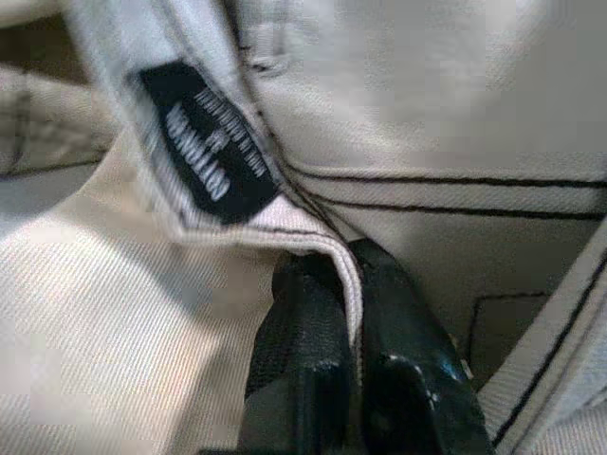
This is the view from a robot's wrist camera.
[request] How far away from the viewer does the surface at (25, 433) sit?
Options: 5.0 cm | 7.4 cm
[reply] 7.4 cm
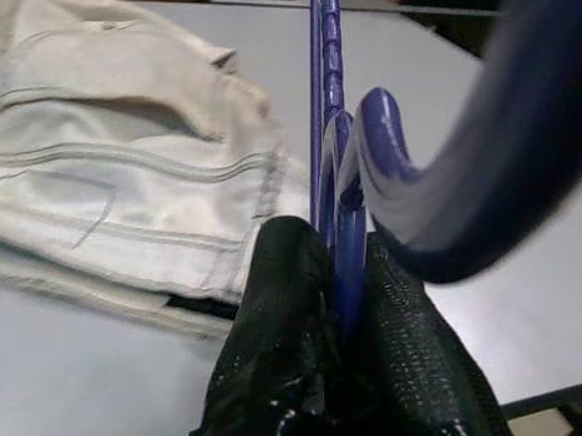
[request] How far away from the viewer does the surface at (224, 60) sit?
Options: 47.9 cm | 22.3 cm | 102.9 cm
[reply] 47.9 cm
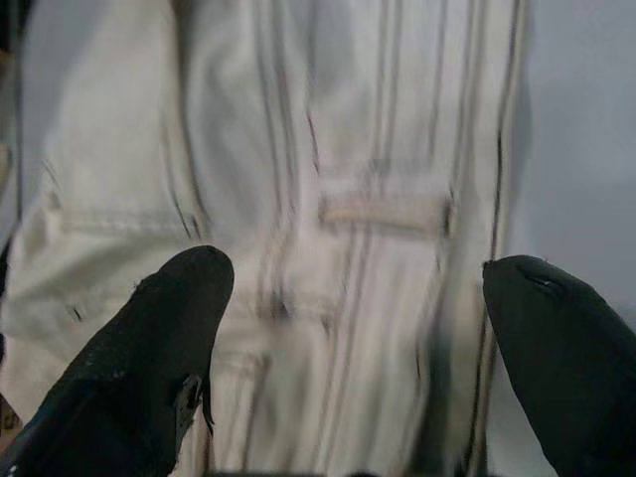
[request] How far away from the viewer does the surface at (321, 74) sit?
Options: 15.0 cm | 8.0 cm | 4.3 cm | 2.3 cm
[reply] 15.0 cm
